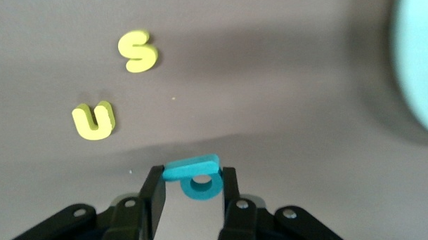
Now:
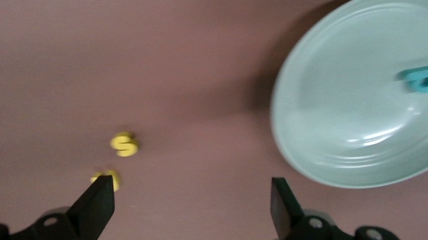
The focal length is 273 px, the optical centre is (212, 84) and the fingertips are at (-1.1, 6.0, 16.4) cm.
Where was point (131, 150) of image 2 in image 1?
[146, 61]
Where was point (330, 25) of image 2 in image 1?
out of view
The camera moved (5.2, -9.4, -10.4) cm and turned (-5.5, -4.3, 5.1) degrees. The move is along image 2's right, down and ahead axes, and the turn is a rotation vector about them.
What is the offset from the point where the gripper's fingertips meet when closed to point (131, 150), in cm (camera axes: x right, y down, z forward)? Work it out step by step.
In image 1: (146, 61)
Lens distortion: small
With the camera's turn undone = (146, 61) rotated by (5.5, 4.3, -5.1) degrees = (164, 40)
Disparity in y = 40 − 150 = -110 px
Pixels from centre = 40 − 84 = -44 px
Depth = (focal length × move down − pixels from centre × move ahead) ÷ disparity = (273 × (-9.4) − (-44) × (-10.4)) ÷ (-110) = (-2566.2 − 457.6) ÷ (-110) = -3023.8 ÷ (-110) = 27.5 cm
Right of the camera = (x − centre x) × depth ÷ focal length = (131 − 212) × 27.5 ÷ 273 = -8.2 cm
Down from the camera = (y − centre y) × depth ÷ focal length = (150 − 84) × 27.5 ÷ 273 = 6.6 cm
From the fingertips = (right, down, depth) − fingertips = (-8.2, 6.6, 27.5) − (-1.1, 6.0, 16.4) = (-7.1, 0.6, 11.1) cm
Between the fingers? no
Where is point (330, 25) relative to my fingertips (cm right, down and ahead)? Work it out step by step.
In image 1: out of view, so can't triangulate
Depth by eye ≈ 22.6 cm
Right of the camera = (x − centre x) × depth ÷ focal length = (330 − 212) × 22.6 ÷ 273 = 9.8 cm
Down from the camera = (y − centre y) × depth ÷ focal length = (25 − 84) × 22.6 ÷ 273 = -4.9 cm
From the fingertips = (right, down, depth) − fingertips = (9.8, -4.9, 22.6) − (-1.1, 6.0, 16.4) = (10.9, -10.9, 6.2) cm
Between the fingers? no
